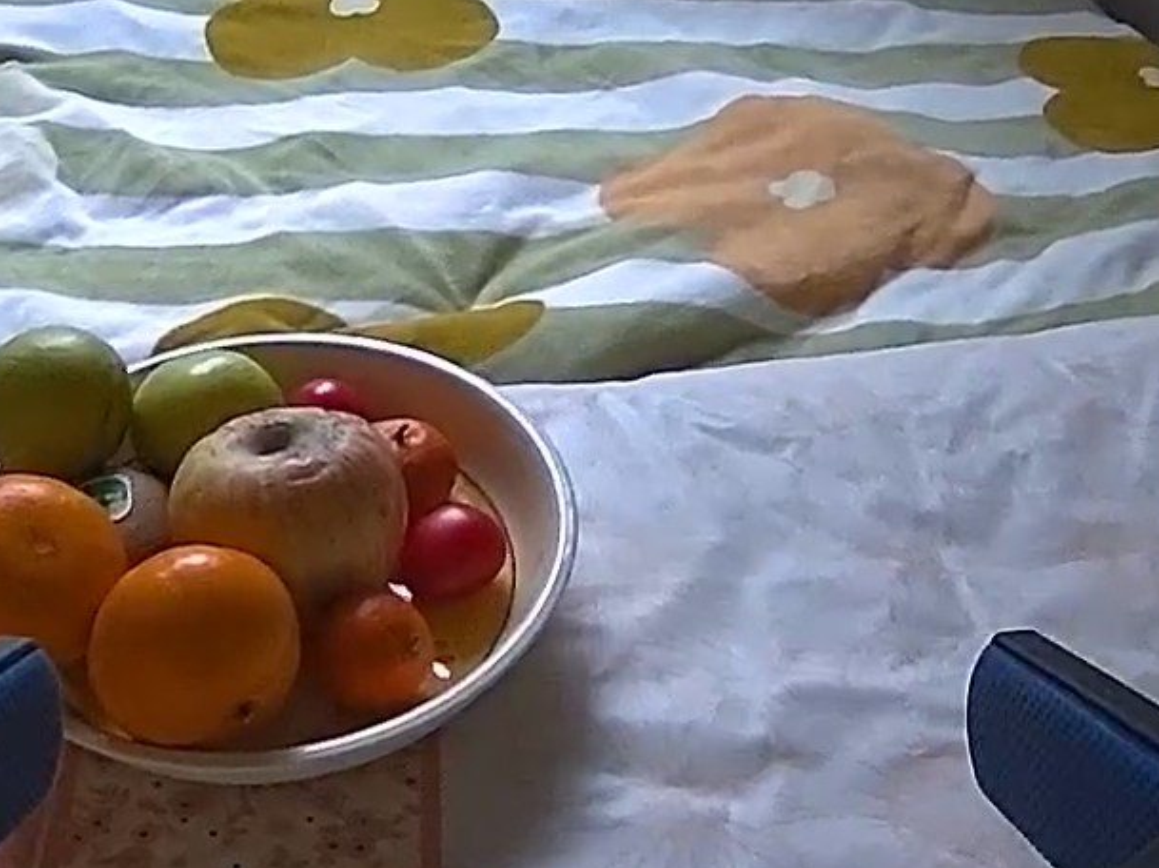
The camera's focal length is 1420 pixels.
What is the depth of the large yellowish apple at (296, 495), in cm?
43.2
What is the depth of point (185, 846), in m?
0.378
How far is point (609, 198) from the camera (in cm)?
104.5
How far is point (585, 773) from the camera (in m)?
0.401
